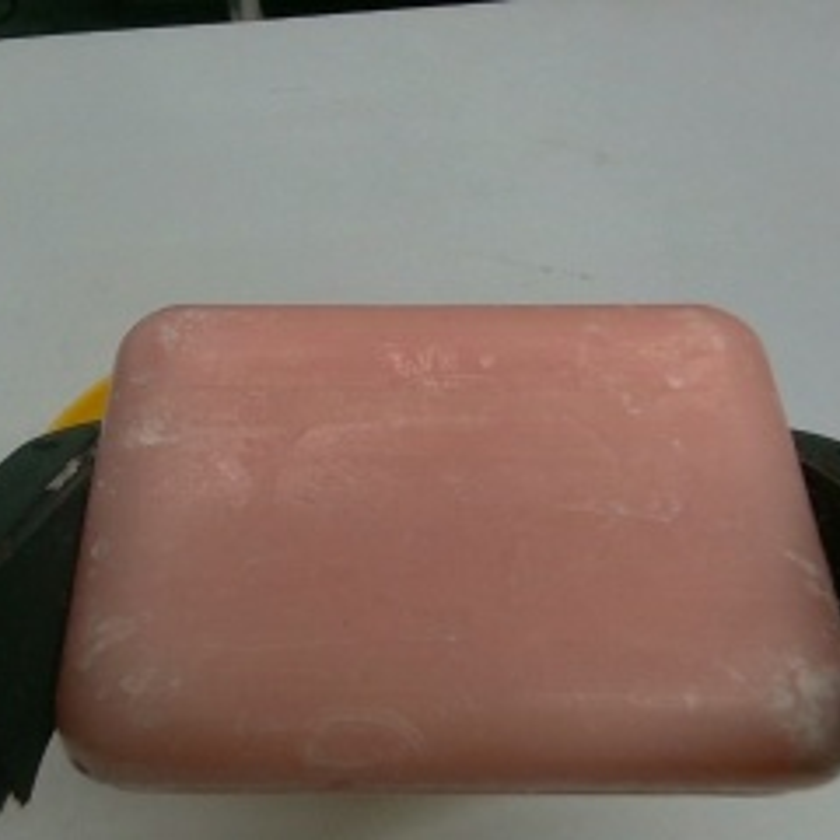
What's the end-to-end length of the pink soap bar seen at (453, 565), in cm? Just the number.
7.2
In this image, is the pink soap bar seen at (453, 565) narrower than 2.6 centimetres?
no
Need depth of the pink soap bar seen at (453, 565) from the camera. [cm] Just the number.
7.2
